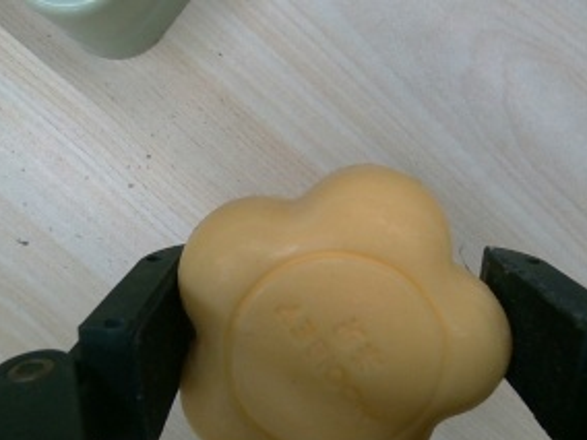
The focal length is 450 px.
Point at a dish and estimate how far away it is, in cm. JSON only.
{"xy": [112, 21], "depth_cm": 13.3}
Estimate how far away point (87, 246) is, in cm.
16.3
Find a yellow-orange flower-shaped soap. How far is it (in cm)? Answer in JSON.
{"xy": [340, 327], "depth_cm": 7.2}
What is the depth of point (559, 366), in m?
0.07
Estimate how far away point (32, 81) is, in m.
0.16
